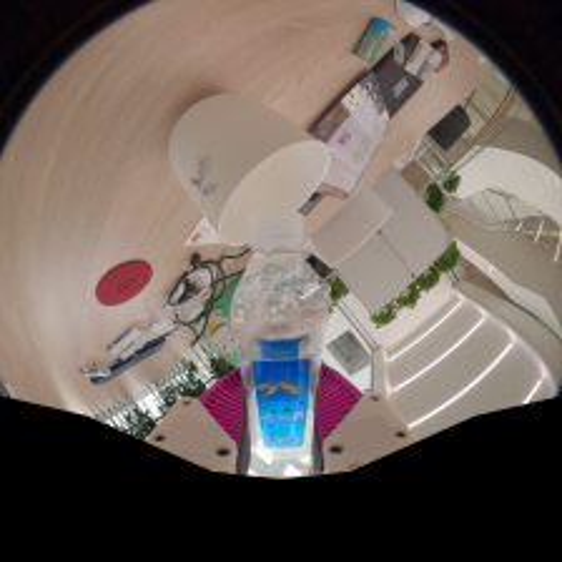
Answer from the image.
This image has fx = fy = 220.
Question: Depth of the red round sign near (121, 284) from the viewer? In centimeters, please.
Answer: ~22.3 centimeters.

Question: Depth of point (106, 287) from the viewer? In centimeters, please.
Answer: ~20.0 centimeters.

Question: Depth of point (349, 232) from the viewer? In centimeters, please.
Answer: ~85.3 centimeters.

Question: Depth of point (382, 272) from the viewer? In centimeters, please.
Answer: ~261.4 centimeters.

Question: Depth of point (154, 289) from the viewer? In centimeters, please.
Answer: ~31.1 centimeters.

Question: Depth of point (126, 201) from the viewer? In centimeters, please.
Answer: ~14.3 centimeters.

